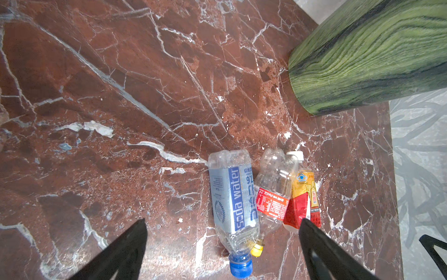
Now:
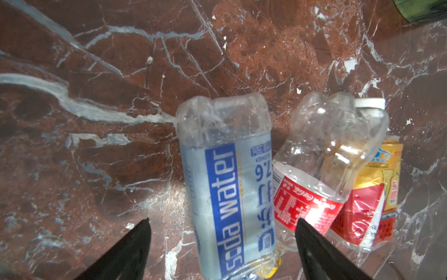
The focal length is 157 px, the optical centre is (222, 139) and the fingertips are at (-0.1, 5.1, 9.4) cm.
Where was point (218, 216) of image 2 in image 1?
[233, 197]
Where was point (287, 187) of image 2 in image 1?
[261, 192]
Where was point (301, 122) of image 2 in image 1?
[266, 164]
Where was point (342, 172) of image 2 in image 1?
[283, 182]
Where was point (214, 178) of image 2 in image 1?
[231, 180]
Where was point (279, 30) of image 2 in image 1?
[250, 121]
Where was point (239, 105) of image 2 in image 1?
[239, 153]
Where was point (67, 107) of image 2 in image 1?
[162, 155]
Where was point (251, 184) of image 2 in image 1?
[245, 185]
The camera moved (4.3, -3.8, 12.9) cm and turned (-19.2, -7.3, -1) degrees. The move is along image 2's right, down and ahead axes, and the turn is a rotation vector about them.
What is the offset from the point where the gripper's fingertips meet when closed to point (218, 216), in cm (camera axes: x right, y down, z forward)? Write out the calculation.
Same point in image 1: (233, 197)
Lens distortion: small
Without the rotation = (233, 197) rotated by (19.2, 7.3, 1) degrees = (252, 143)
Parallax in y = 143 - 216 = -73 px
Pixels from centre = 143 - 139 = 4 px
Depth = (focal length · move down - pixels from centre · move ahead) / parallax = (157 · (-3.8) - 4 · 12.9) / (-73) = (-596.6 - 51.6) / (-73) = -648.2 / (-73) = 8.9 cm
Right of the camera ≈ -0.2 cm
Down from the camera ≈ 4.1 cm
From the fingertips = (right, down, depth) - fingertips = (-0.2, 4.1, 8.9) - (-0.1, 5.1, 9.4) = (-0.1, -1.0, -0.5) cm
Between the fingers? maybe
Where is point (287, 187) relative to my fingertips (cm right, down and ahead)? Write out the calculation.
Same point in image 1: (261, 192)
Lens distortion: small
Without the rotation = (261, 192) rotated by (19.2, 7.3, 1) degrees = (280, 139)
Parallax in y = 139 - 187 = -48 px
Pixels from centre = 139 - 139 = 0 px
Depth = (focal length · move down - pixels from centre · move ahead) / parallax = (157 · (-3.8) - 0 · 12.9) / (-48) = (-596.6 - 0) / (-48) = -596.6 / (-48) = 12.4 cm
Right of the camera ≈ 5.2 cm
Down from the camera ≈ 3.5 cm
From the fingertips = (right, down, depth) - fingertips = (5.2, 3.5, 12.4) - (-0.1, 5.1, 9.4) = (5.3, -1.6, 3.0) cm
Between the fingers? no
